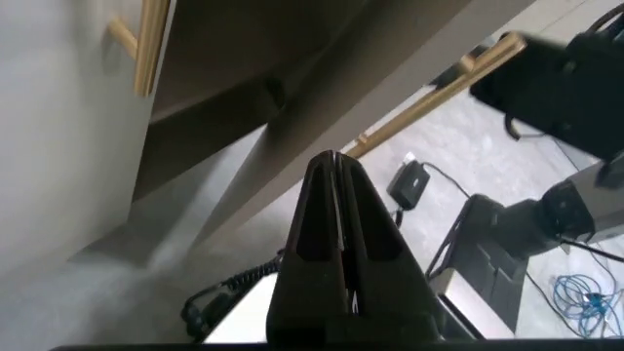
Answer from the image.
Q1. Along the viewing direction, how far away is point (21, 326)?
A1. Looks like 49.9 cm.

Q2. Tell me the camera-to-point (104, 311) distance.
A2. Approximately 56.6 cm.

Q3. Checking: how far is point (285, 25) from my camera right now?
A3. Close to 50.7 cm.

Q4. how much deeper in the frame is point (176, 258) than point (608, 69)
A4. 45.1 cm.

